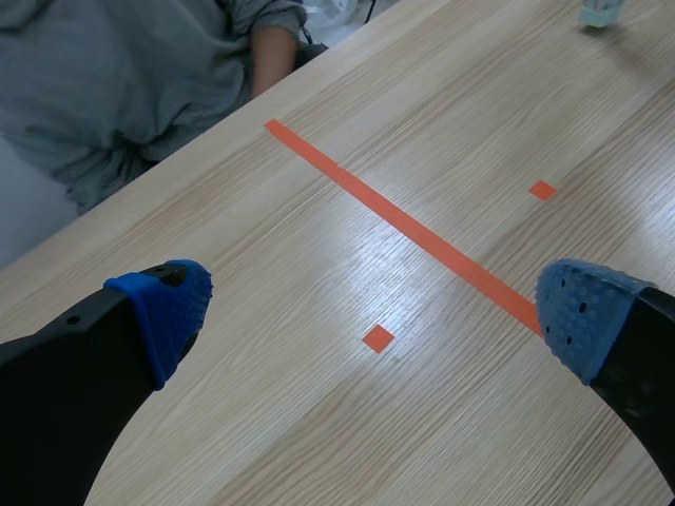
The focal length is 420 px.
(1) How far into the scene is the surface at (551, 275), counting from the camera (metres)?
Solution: 0.101 metres
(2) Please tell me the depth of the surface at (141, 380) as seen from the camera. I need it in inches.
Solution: 3.5 inches
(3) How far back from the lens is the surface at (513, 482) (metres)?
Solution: 0.278 metres
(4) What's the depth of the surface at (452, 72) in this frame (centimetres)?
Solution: 52.8 centimetres
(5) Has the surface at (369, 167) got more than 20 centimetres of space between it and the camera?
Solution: yes
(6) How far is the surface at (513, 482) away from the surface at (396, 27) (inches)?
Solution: 23.5 inches
